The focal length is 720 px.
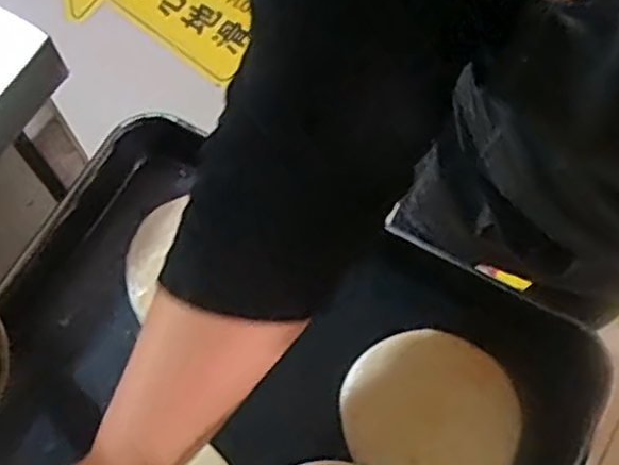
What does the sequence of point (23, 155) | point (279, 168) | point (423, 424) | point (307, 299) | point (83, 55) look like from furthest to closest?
point (83, 55) > point (23, 155) > point (423, 424) > point (307, 299) > point (279, 168)

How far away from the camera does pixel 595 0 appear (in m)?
0.213

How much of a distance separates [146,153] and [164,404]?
25.6 centimetres

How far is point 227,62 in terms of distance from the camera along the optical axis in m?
1.506

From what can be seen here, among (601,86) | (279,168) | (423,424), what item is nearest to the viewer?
(601,86)

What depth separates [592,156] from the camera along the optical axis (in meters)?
0.295

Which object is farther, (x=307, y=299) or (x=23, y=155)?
(x=23, y=155)

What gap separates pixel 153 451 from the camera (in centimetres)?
37.3

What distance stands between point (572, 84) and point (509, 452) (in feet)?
1.036

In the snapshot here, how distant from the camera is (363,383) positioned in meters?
0.506

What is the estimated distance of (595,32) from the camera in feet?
0.737

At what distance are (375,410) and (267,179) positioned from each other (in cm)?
23.1

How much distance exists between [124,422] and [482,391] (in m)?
0.252

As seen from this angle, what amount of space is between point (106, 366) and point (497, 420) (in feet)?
0.916

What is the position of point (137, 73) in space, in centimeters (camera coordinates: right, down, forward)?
(-37.7, -34.6, 156.1)

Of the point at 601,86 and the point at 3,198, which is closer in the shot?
the point at 601,86

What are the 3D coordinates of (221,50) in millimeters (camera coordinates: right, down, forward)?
(-188, -384, 1521)

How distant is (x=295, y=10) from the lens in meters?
0.270

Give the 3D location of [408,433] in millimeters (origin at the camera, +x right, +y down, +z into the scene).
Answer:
(68, 139, 496)

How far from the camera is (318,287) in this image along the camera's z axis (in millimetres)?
373

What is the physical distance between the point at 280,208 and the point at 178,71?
130.6cm

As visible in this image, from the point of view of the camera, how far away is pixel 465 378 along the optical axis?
505 millimetres
